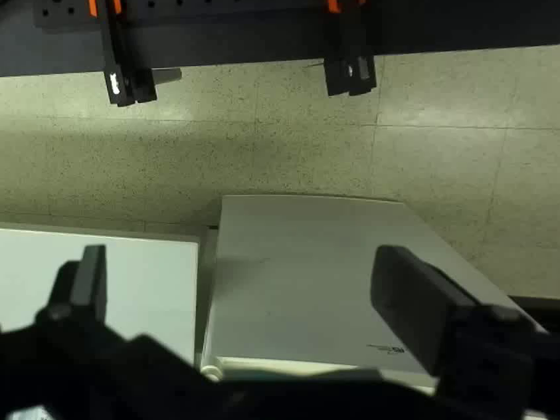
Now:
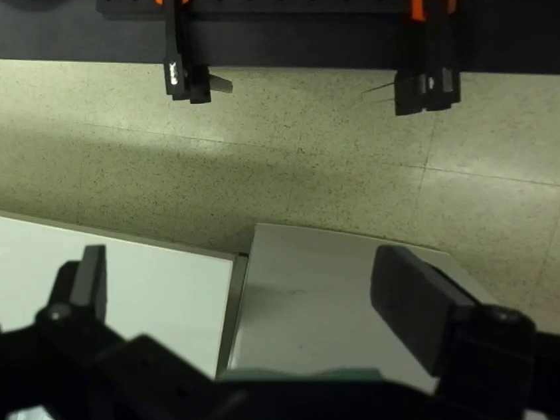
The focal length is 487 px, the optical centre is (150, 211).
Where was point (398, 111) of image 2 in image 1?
[330, 92]
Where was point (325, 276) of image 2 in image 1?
[291, 241]
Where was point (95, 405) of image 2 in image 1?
on the gripper
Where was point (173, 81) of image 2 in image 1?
[115, 90]
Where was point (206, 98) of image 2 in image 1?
[152, 96]
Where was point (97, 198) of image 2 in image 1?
[66, 189]
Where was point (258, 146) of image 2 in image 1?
[216, 121]
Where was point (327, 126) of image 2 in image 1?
[280, 95]
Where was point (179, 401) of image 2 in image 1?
on the gripper
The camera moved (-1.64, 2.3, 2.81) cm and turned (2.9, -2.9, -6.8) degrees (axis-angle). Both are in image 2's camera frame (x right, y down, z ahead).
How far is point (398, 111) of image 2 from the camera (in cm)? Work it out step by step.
Same point in image 1: (330, 92)
Lens distortion: small
Corrected for the turn = (330, 92) rotated by (-2.9, 2.9, 6.8) degrees = (368, 139)
Parallax in x = 368 - 398 = -30 px
Pixels from centre = 368 - 150 = 218 px
Depth = (focal length · move right - pixels from centre · move ahead) / parallax = (487 · (-1.64) - 218 · 2.81) / (-30) = (-798.68 - 612.58) / (-30) = -1411.26 / (-30) = 47.0 cm
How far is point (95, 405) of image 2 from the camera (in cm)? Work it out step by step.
Same point in image 1: it moves with the camera, so can't triangulate
Estimated depth ≈ 9.9 cm
